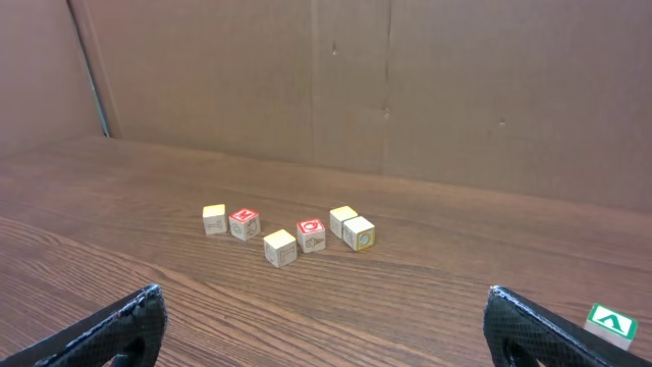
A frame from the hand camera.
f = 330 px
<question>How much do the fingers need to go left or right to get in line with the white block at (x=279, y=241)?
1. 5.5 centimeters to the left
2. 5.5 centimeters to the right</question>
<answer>1. 5.5 centimeters to the left</answer>
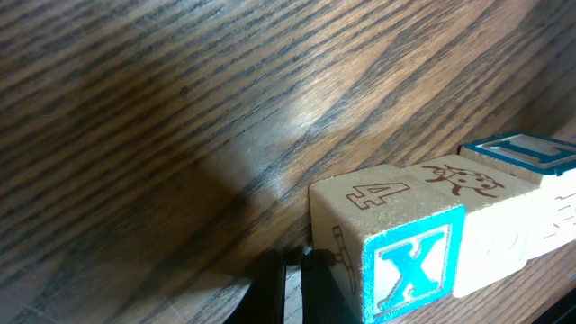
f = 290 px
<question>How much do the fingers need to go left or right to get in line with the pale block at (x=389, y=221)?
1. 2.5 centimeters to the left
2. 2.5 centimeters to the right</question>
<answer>2. 2.5 centimeters to the right</answer>
